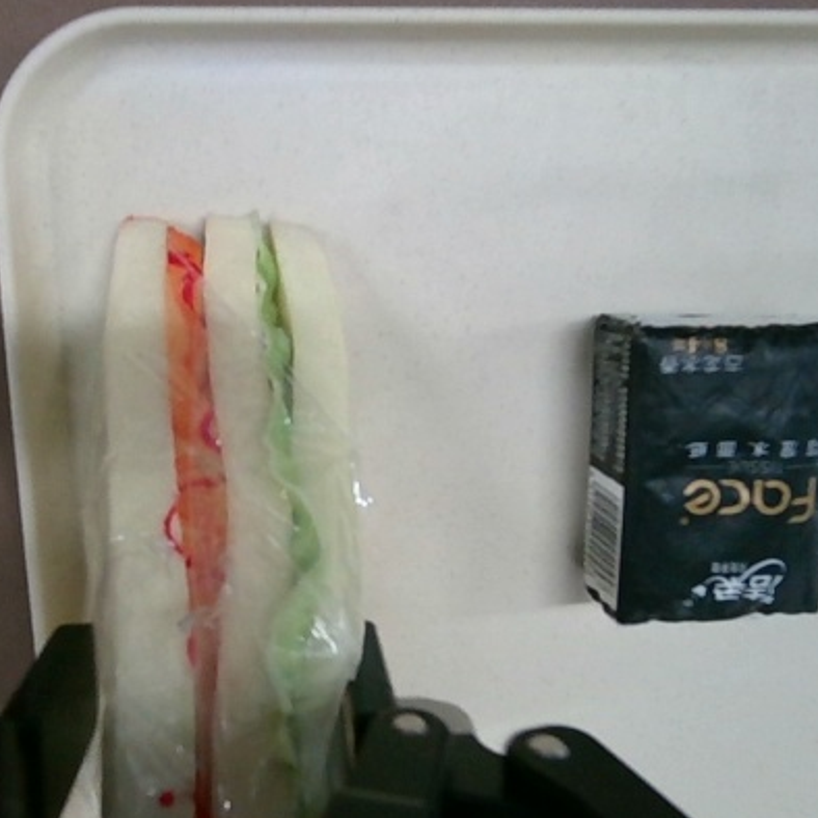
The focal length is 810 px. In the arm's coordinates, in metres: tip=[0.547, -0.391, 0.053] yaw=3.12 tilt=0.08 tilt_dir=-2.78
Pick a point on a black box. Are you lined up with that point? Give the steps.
Black box: pixel (719, 466)
Going straight down, the gripper lands at: (263, 648)
Offset right in the image ≈ 0.109 m
Offset up in the image ≈ 0.029 m
Image right, in the arm's axes = (cos(yaw), sin(yaw)) = (cos(3.12), sin(3.12)) = (-1.000, 0.022)
Image up, in the arm's axes = (-sin(yaw), cos(yaw)) = (-0.022, -1.000)
Move = offset right × image right + offset up × image up = 0.109 × (-1.000, 0.022) + 0.029 × (-0.022, -1.000) = (-0.110, -0.027) m
New position = tip + move = (0.547, -0.391) + (-0.110, -0.027) = (0.437, -0.418) m
Length of the move = √((-0.110)² + (-0.027)²) = 0.113 m
Lined up (within 0.02 m)? 0.113 ≥ 0.02, so no
